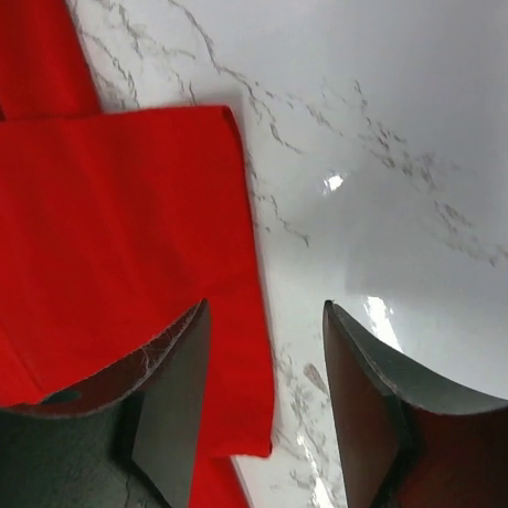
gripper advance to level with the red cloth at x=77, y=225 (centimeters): 5.2
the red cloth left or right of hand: left
